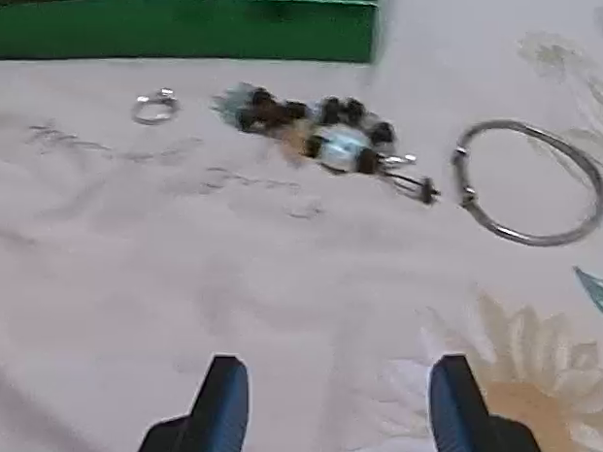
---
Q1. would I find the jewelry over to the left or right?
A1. Right.

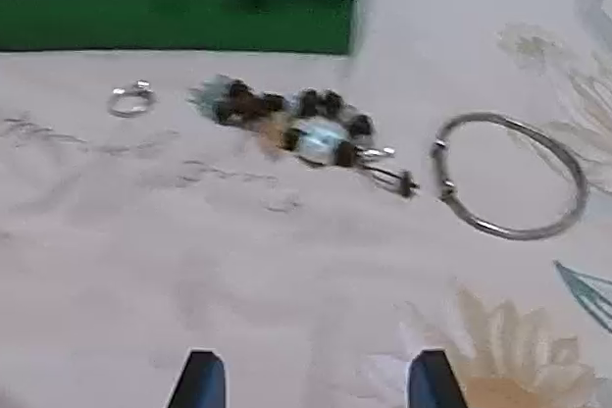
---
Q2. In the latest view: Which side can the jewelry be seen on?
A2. Right.

